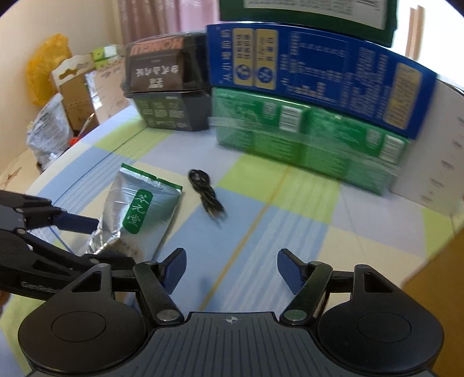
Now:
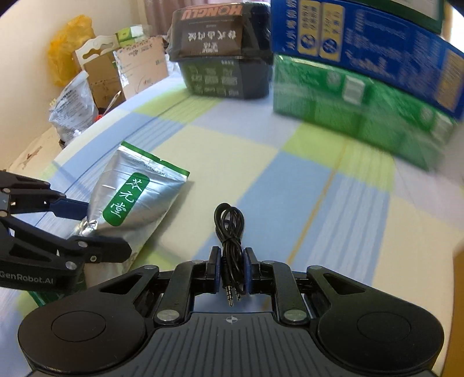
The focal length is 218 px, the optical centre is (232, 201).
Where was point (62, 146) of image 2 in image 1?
[39, 168]
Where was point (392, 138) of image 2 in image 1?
[335, 164]
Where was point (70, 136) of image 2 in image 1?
[46, 159]
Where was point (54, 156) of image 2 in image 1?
[35, 177]
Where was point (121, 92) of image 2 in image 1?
[94, 114]
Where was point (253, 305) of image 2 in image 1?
hidden
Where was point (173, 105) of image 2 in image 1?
[127, 139]
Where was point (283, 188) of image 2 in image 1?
[211, 226]
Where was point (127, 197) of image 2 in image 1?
moved
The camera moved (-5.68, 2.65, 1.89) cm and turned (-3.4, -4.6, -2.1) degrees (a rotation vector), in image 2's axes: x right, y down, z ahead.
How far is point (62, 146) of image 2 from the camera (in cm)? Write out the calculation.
Match in image 1: (39, 168)
Lens distortion: too large to triangulate
Depth by eye ≈ 76.5 cm
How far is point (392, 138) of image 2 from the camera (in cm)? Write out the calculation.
Match in image 1: (335, 164)
Lens distortion: too large to triangulate
Depth by eye ≈ 22.2 cm
